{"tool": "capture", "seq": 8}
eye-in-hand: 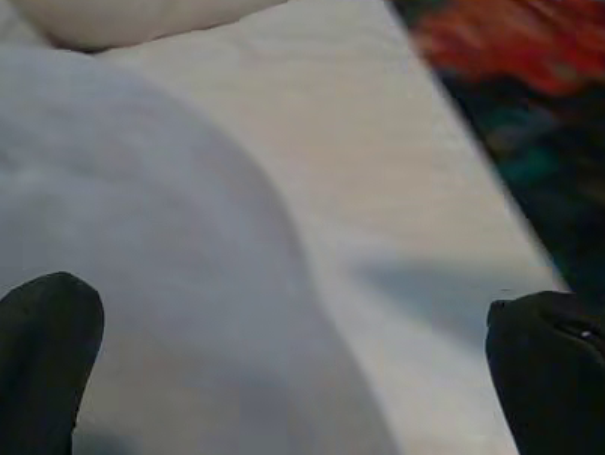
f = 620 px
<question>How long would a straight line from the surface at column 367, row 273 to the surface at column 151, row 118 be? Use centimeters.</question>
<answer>20 cm or so.</answer>
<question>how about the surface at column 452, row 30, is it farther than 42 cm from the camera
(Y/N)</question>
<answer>N</answer>
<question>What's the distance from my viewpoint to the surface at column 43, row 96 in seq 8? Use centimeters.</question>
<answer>I'd say 28 cm.</answer>
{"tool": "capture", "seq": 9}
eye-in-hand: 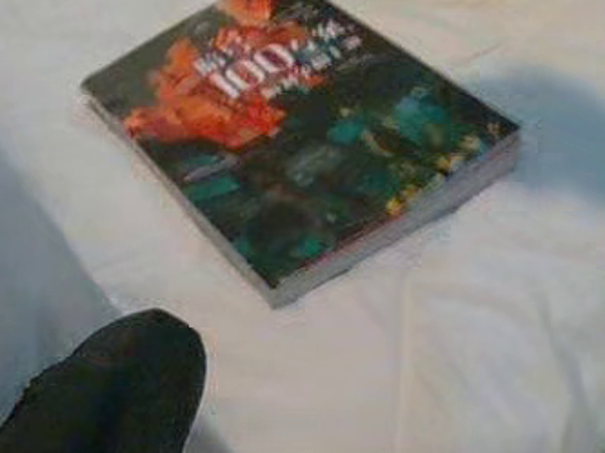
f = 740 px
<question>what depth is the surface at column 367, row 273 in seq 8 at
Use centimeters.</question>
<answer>The surface at column 367, row 273 in seq 8 sits about 43 cm away.</answer>
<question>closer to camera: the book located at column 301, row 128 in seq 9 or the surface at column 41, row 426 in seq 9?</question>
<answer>Closer: the surface at column 41, row 426 in seq 9</answer>
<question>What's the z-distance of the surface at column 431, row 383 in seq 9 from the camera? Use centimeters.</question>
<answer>About 30 cm.</answer>
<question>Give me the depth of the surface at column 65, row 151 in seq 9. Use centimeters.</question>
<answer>41 cm, roughly.</answer>
